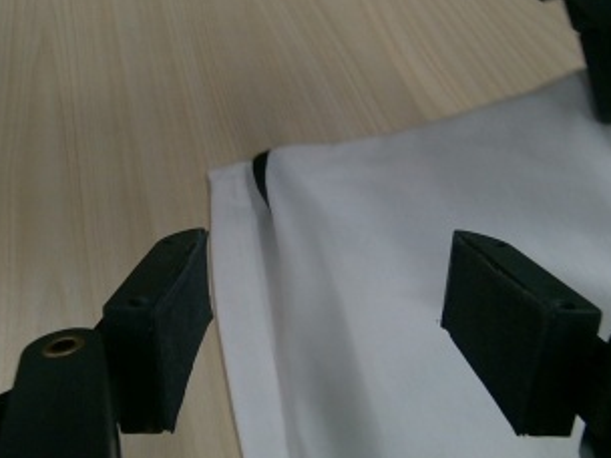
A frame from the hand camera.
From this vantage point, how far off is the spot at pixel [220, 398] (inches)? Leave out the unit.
6

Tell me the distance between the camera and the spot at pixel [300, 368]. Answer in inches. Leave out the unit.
6

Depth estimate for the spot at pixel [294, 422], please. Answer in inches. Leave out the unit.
6

